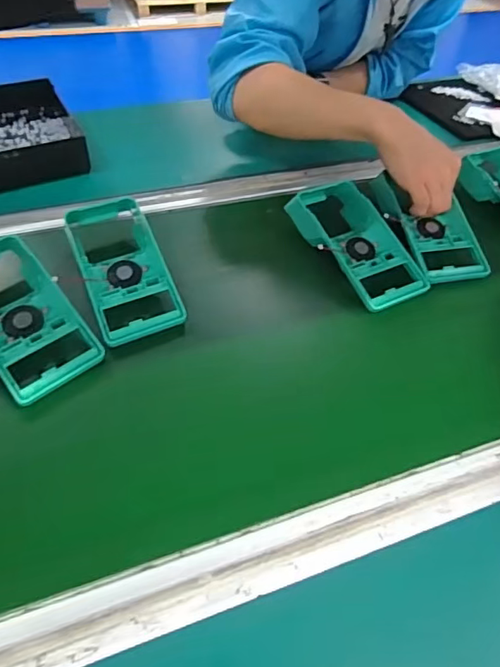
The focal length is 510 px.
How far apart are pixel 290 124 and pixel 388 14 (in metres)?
0.341

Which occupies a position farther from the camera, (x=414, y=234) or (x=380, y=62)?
(x=380, y=62)

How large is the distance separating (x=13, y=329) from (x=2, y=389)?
0.056m

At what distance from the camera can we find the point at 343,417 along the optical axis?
61.7cm

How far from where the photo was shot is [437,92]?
0.893 m

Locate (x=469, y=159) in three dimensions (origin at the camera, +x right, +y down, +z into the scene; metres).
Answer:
(0.295, -0.233, 0.638)

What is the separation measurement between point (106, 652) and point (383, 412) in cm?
37.3

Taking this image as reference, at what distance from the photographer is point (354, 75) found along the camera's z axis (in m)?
0.812

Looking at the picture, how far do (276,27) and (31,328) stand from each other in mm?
481

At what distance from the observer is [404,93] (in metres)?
0.897

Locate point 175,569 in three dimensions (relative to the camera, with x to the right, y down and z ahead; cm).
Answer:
(-4.8, 15.0, 36.6)

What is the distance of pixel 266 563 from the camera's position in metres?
0.361

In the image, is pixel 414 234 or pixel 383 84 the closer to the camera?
pixel 414 234

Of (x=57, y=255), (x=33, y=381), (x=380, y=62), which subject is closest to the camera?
(x=33, y=381)

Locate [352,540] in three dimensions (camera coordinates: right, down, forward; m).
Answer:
(0.070, 0.137, 0.373)

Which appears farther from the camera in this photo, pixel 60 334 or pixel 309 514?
pixel 60 334

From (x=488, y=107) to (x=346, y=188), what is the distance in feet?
1.450

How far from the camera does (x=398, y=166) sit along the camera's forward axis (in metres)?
0.546

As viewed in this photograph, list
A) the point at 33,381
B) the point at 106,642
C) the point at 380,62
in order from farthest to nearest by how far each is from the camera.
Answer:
the point at 380,62
the point at 33,381
the point at 106,642

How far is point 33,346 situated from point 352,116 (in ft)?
1.383

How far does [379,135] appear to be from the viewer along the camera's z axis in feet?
1.797

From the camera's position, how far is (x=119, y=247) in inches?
23.69

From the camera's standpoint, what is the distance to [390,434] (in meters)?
0.612
